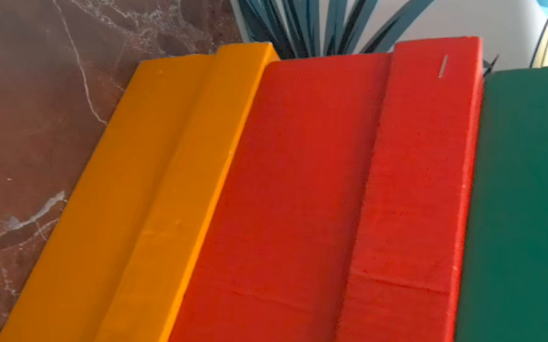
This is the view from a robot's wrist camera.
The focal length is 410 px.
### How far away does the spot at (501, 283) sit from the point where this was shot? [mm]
143 mm

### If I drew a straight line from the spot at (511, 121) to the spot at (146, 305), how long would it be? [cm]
18.4 cm

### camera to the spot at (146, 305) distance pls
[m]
0.200 m

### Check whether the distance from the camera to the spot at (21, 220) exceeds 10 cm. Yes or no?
yes

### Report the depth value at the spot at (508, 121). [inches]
6.8 in

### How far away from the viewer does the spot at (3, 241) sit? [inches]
9.5 in

